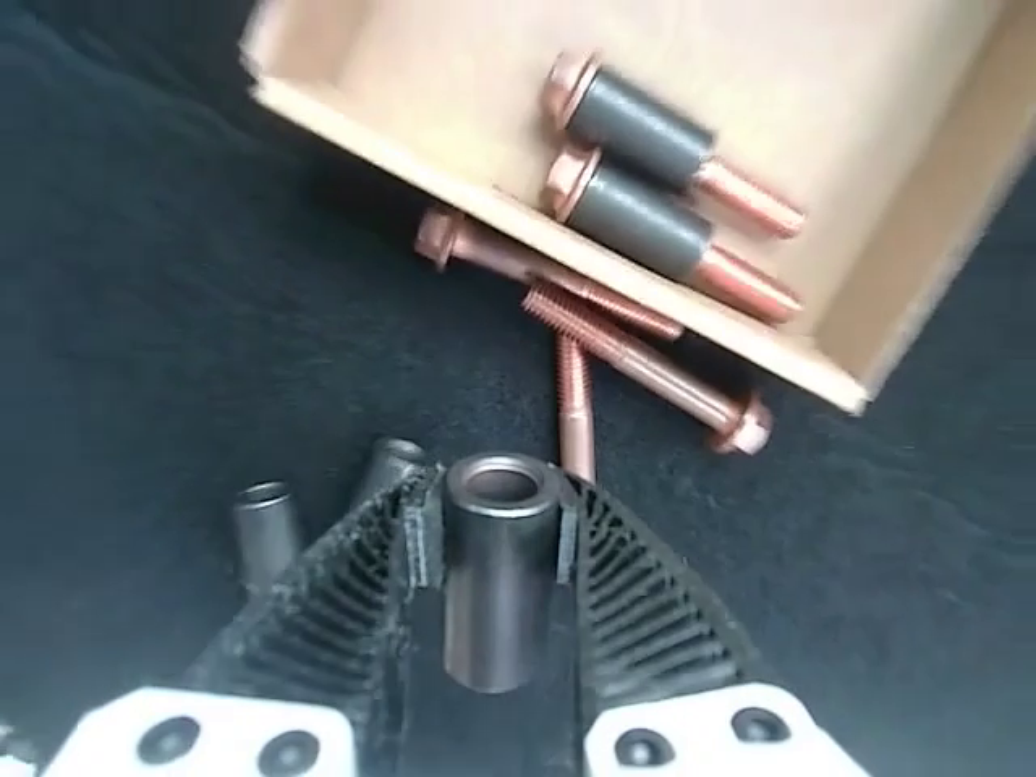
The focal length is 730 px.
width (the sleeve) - 1.9 centimetres.
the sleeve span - 4.2 centimetres.
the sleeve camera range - 12.3 centimetres.
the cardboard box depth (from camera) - 18.9 centimetres.
